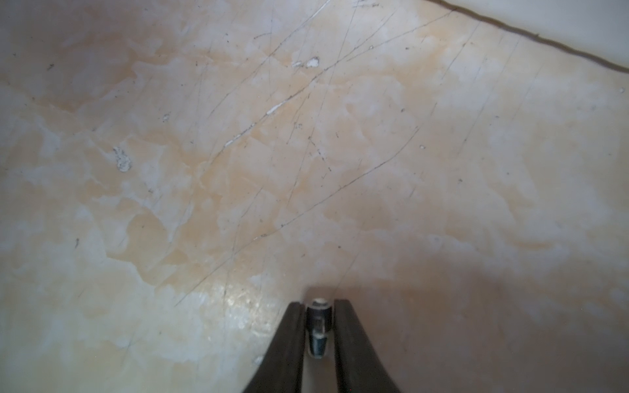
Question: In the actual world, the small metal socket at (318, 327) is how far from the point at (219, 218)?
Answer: 2.7 inches

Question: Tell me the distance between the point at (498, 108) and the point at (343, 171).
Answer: 3.3 inches

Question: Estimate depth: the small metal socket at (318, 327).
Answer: 3.6 inches

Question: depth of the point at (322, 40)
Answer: 5.0 inches

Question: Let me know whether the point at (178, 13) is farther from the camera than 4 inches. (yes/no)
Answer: yes

